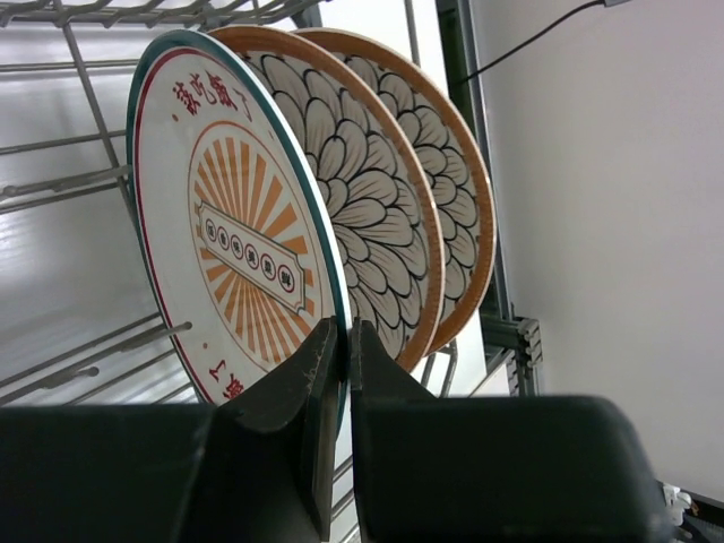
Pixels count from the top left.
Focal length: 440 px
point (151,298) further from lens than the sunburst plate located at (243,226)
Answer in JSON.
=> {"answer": true}
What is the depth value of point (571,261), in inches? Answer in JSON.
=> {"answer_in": 30.8}
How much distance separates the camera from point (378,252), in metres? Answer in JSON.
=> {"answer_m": 0.231}
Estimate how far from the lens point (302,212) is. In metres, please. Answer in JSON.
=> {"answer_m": 0.152}
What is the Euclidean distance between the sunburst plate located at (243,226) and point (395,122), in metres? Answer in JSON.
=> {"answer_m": 0.077}
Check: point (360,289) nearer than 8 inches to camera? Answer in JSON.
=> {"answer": false}
